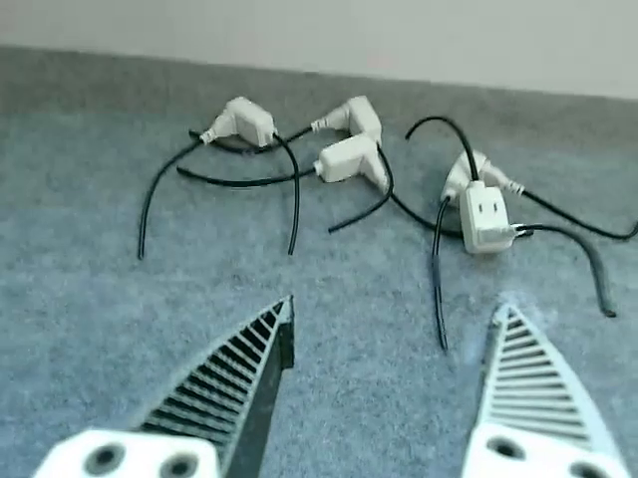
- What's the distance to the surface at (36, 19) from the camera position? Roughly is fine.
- It's 467 millimetres away.
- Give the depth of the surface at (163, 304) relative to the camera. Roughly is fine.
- Roughly 302 millimetres from the viewpoint.
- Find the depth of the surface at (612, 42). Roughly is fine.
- I'd estimate 462 millimetres.
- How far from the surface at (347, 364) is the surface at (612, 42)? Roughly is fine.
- It's about 440 millimetres.
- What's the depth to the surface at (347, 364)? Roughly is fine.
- 281 millimetres.
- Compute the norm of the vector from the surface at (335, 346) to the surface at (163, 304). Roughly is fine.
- Approximately 118 millimetres.
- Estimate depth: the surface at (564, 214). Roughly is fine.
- Somewhere near 372 millimetres.
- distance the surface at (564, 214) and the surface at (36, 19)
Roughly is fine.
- Somewhere around 547 millimetres.
